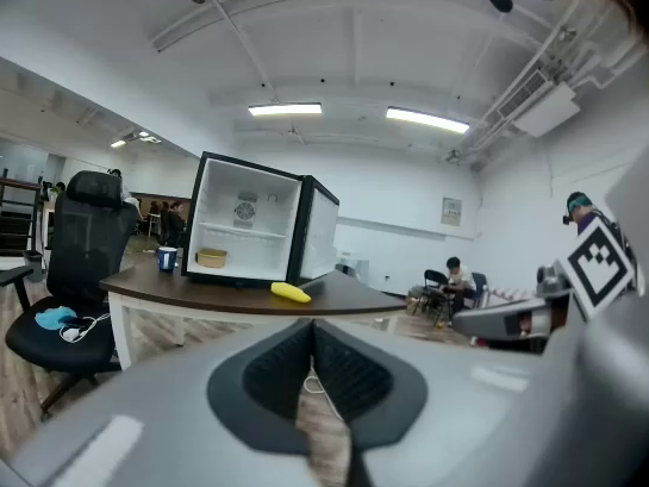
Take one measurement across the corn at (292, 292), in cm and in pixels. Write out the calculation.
Physical size ≈ 16.7 cm
Endpoints: (270, 286), (311, 298)
Size in pixels = √((311 − 270)² + (298 − 286)²) = 43 px
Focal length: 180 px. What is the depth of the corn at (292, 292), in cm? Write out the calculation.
Depth = focal length × physical size / size in pixels = 180 × 16.7 / 43 = 69.9 cm
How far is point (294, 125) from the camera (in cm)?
356.8
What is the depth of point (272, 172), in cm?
69.8
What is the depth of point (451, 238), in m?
3.225
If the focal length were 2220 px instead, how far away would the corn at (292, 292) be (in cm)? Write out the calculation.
Depth = focal length × physical size / size in pixels = 2220 × 16.7 / 43 = 862.2 cm
